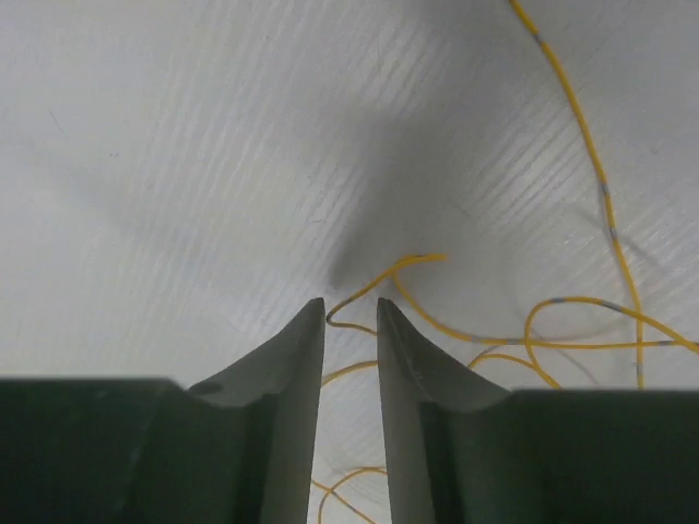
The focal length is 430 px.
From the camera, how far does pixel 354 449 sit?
7.55 inches

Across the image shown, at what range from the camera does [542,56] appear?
0.112 meters

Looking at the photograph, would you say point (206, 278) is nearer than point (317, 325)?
No

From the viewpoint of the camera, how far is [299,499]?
94 mm

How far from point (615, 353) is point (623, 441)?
5.32 inches

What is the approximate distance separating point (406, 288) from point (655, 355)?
8.7cm

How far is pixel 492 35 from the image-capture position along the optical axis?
112 millimetres

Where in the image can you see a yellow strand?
[370, 286]

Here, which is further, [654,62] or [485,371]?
[485,371]

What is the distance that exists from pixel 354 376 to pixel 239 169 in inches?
3.59

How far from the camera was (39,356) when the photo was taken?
8.19 inches

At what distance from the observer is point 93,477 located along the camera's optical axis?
0.030m

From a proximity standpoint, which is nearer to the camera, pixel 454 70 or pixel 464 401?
pixel 464 401

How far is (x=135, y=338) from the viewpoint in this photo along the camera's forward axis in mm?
189

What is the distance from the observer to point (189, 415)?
0.040 m

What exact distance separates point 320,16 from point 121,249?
115 millimetres

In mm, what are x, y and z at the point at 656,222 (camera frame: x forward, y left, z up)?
(124, -90, 13)

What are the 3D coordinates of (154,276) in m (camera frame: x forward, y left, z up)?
(0.171, 0.079, -0.004)
